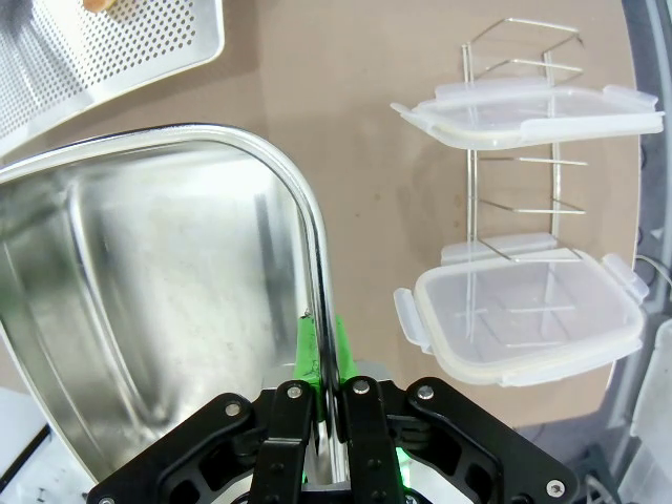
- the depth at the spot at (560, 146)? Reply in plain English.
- In camera coordinates, the spot at (560, 146) has a depth of 32.8cm.
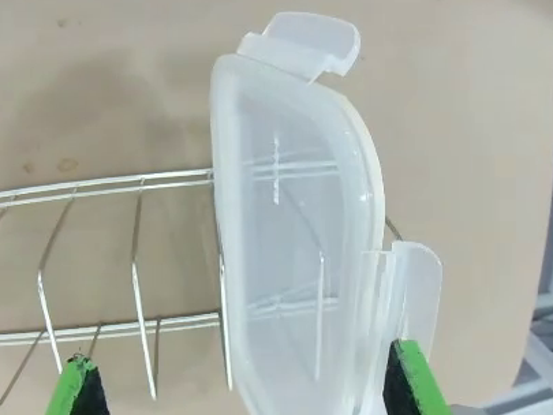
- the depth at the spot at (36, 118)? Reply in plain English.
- In camera coordinates, the spot at (36, 118) has a depth of 24.6cm.
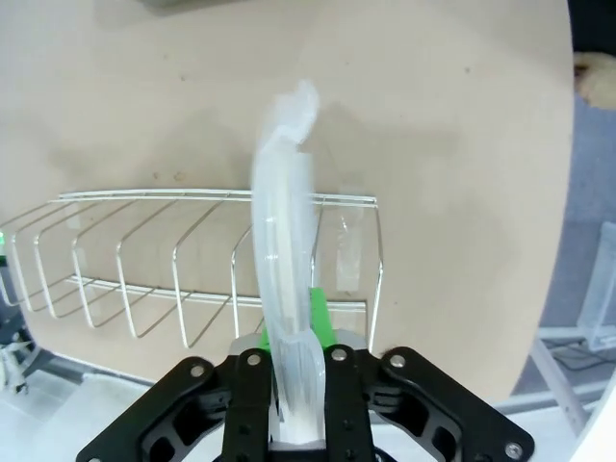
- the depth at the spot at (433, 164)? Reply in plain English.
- In camera coordinates, the spot at (433, 164) has a depth of 23.8cm.
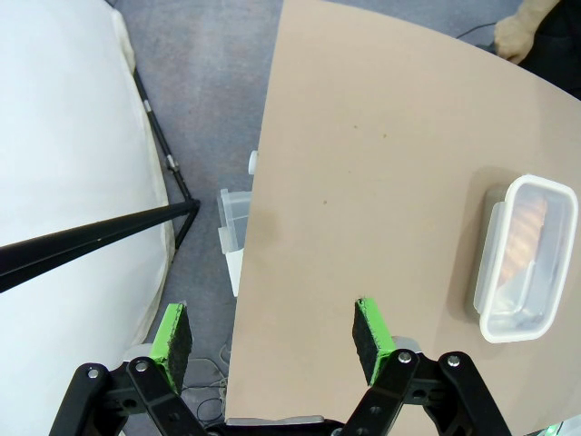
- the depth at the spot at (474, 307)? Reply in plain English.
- In camera coordinates, the spot at (474, 307) has a depth of 36.5cm.
